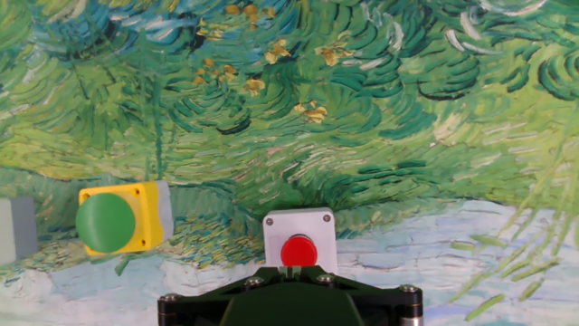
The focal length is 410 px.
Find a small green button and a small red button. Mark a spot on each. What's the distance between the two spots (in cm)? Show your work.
Small green button: at (105, 216), depth ≈ 41.0 cm
Small red button: at (298, 249), depth ≈ 38.5 cm
Gap in the image plane ≈ 19.5 cm
Depth gap = 41.0 − 38.5 = 2.5 cm
Straight-line distance = √(gap in the image plane² + depth gap²) = √(19.5² + 2.5²) = 19.7 cm
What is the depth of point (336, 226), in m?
0.478
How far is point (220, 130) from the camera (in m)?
0.484
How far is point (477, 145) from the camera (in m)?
0.462
